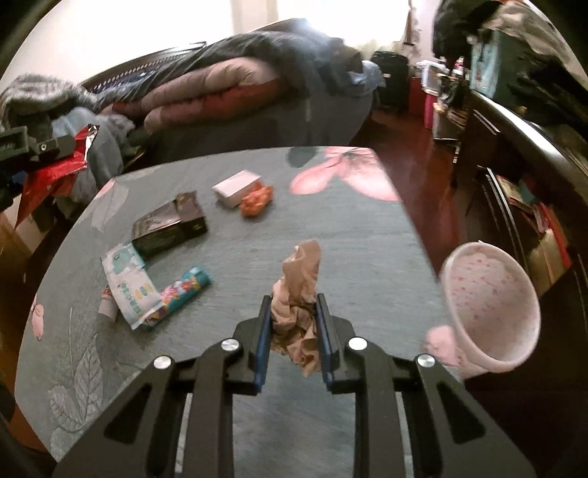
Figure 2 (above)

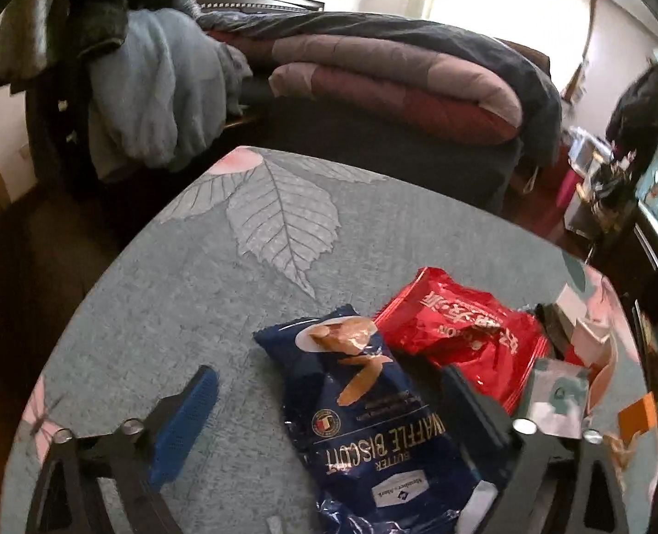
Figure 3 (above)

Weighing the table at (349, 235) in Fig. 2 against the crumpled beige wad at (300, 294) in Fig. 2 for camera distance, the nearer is the crumpled beige wad.
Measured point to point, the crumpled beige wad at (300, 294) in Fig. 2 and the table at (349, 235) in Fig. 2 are 4.9 inches apart.
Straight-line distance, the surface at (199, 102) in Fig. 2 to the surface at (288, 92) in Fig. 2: 9.9 inches.
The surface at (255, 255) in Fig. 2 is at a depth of 8.1 inches.
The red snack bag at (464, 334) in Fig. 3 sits 4.9 inches from the camera.
